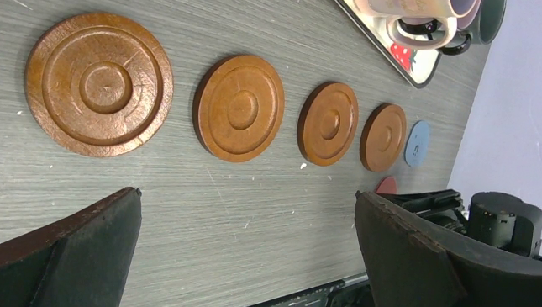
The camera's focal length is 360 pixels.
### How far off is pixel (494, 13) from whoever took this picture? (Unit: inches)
21.0 inches

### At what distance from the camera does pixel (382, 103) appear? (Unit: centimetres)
56.0 centimetres

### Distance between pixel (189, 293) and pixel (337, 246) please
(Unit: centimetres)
26.9 centimetres

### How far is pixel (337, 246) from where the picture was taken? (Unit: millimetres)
583 millimetres

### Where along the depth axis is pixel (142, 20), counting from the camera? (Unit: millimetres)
283 millimetres

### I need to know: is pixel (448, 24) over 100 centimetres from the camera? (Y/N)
N

